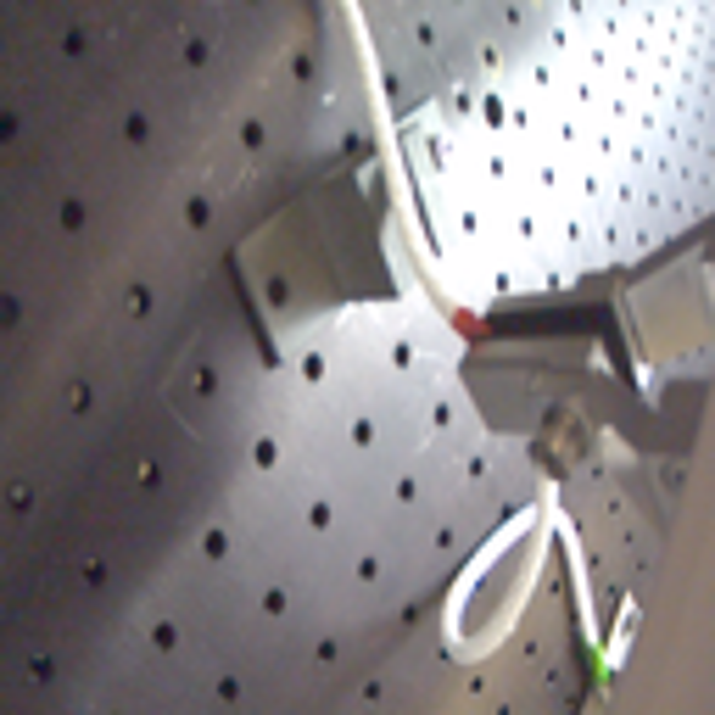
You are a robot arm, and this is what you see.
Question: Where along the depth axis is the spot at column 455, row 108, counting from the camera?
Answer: 19.9 centimeters.

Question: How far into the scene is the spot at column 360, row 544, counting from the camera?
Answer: It's about 18.1 centimeters away.

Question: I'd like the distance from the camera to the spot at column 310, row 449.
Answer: Somewhere near 16.9 centimeters.

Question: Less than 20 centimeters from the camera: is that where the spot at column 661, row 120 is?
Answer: no

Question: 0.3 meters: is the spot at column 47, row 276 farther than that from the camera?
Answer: no

